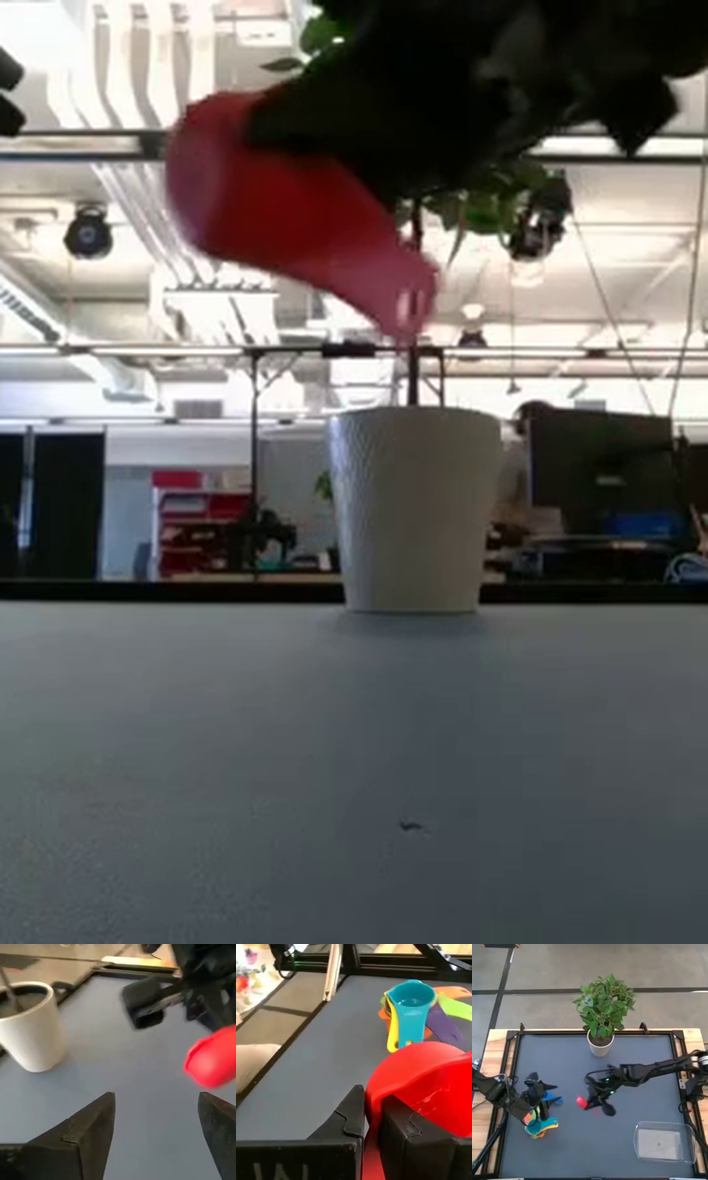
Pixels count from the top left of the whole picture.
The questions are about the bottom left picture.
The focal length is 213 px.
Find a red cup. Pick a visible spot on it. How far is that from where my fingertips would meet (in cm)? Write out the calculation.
Where the fingertips would meet: pixel (158, 1101), depth ≈ 11.0 cm
Red cup: pixel (219, 1059), depth ≈ 17.4 cm
Ahead = object depth - fingertip depth = 17.4 - 11.0 = 6.4 cm
Right of the fingertips ≈ 5.7 cm
Down from the fingertips ≈ -2.3 cm
Straight-line distance = √(ahead² + right² + down²) = √(6.4² + 5.7² + (-2.3)²) = 8.9 cm
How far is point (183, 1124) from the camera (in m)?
0.327
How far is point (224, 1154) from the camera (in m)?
0.081
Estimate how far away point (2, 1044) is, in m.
0.374
